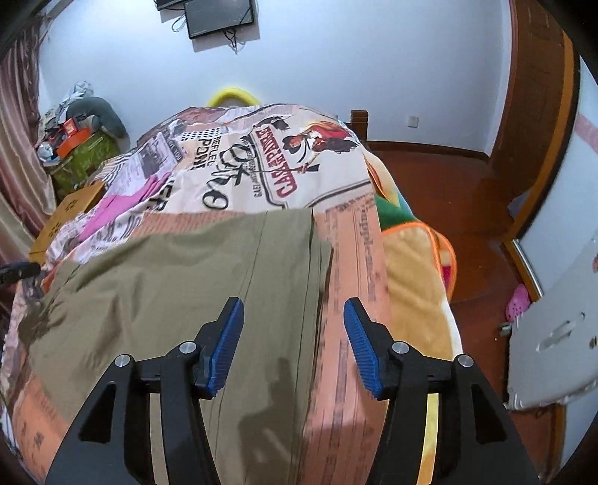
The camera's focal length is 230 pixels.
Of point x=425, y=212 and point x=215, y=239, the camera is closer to point x=215, y=239.
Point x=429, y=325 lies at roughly 8 inches from the camera.
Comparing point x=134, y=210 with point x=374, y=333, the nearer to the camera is point x=374, y=333.
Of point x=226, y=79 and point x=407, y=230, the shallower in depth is point x=407, y=230.
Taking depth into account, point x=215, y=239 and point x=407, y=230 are 10 inches apart.
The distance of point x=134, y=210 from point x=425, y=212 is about 49 inches.
